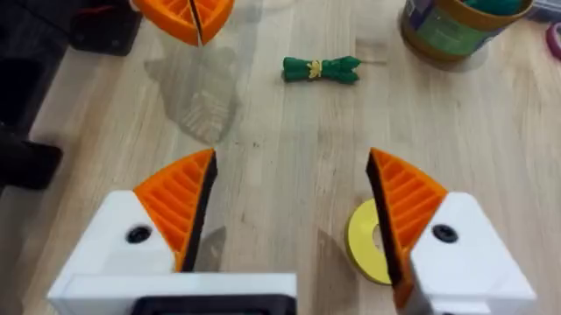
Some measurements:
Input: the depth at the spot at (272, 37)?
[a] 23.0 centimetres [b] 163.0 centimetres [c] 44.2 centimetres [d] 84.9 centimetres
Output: c
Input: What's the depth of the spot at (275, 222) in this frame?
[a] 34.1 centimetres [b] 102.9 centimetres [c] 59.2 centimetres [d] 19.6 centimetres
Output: a
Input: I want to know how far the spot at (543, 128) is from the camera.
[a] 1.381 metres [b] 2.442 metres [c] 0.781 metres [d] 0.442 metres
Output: d
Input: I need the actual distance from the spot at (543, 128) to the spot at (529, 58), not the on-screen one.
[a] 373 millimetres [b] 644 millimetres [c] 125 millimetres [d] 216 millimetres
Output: c
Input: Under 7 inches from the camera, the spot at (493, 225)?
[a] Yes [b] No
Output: b
